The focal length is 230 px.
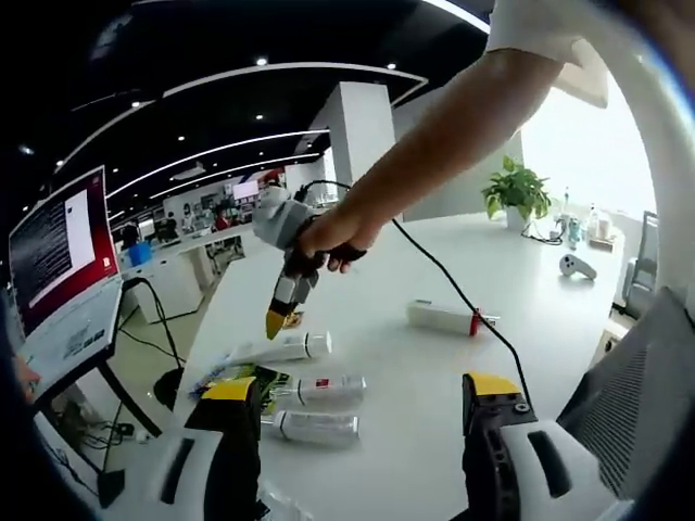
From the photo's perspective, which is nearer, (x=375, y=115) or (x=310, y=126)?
(x=375, y=115)

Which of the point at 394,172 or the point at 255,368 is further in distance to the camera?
the point at 255,368

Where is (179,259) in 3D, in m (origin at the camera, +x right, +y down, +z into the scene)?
(-2.015, -0.152, 2.020)

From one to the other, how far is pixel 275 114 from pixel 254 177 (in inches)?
79.42

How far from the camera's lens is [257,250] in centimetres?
230.3

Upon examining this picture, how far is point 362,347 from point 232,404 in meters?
0.29

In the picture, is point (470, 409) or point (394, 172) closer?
point (470, 409)

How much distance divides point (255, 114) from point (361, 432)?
4.65 m

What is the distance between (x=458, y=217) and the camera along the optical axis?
56.64 inches

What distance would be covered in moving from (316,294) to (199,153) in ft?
17.89

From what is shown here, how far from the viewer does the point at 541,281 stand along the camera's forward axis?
45.8 centimetres

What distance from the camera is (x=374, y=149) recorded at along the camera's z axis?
9.111ft

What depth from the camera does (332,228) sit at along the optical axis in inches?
10.28

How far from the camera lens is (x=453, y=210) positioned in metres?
3.00

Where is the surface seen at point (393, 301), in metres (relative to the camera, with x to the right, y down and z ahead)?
(0.077, 0.059, 0.483)

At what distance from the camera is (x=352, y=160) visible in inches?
107.96

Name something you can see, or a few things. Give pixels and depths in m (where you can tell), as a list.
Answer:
- white table (434, 379): 0.267 m
- monitor (61, 261)
- potted plant (515, 191): 0.863 m
- controller (577, 266)
- green packet (230, 375)
- red cap (475, 322): 0.324 m

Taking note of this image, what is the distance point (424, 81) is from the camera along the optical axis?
2.49 m
